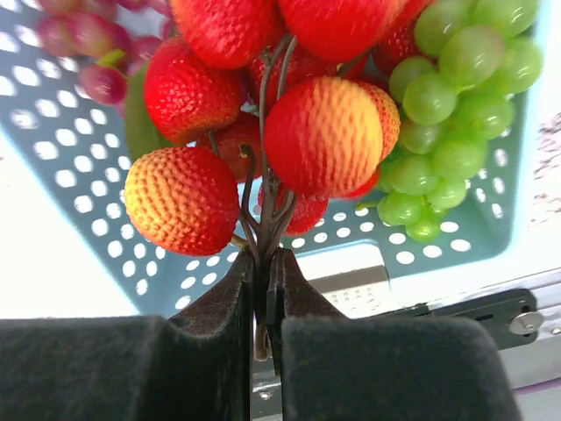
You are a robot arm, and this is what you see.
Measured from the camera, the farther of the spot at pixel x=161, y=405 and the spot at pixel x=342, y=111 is the spot at pixel x=342, y=111.
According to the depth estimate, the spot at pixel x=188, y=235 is 4.4 inches from the camera.
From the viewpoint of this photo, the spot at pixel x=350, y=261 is 7.7 inches away.
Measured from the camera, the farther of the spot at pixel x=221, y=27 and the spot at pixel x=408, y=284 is the spot at pixel x=408, y=284.
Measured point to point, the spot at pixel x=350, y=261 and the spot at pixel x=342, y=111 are 4.5 inches apart.
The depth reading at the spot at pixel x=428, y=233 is 7.3 inches.
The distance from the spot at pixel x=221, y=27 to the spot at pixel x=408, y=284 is 5.9 inches.
